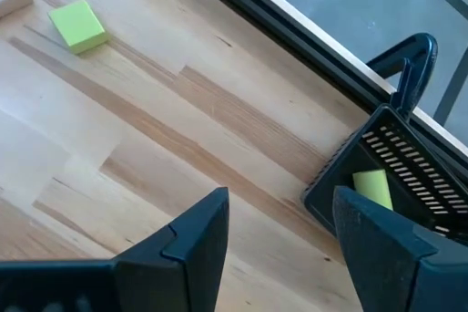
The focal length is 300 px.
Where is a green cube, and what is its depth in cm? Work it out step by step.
Pixel: (79, 26)
Endpoints: (61, 36), (96, 15)
Span in the image = sqrt((96 - 61)^2 + (36 - 15)^2) = 41 px
Physical span: about 3.0 cm
Depth = focal length * physical span / span in the image = 300 * 3.0 / 41 = 22.0 cm
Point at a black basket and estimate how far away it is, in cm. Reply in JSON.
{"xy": [407, 181], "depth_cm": 28.7}
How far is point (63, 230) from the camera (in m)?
0.222
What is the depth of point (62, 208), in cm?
22.3
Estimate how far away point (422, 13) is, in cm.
142.0
